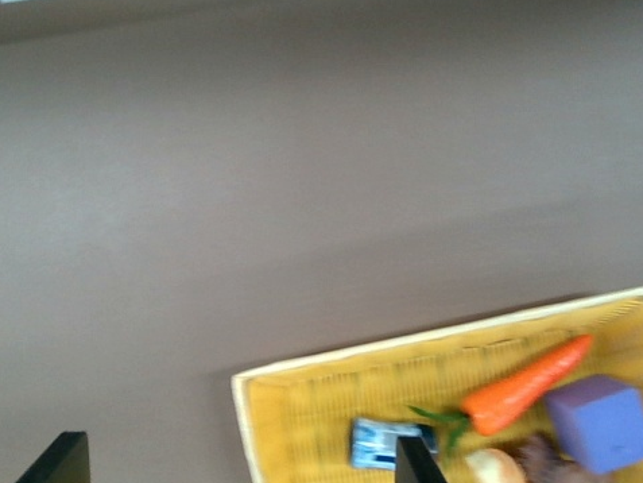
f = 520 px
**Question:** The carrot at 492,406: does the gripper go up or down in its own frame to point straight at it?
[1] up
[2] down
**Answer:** 2

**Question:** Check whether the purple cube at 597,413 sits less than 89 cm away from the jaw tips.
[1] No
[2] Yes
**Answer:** 2

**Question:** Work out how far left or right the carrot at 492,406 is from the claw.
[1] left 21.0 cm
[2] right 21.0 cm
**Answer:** 2

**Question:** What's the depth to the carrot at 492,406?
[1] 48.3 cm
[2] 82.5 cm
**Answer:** 1

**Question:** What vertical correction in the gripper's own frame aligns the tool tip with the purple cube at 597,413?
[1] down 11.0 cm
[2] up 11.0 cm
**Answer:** 1

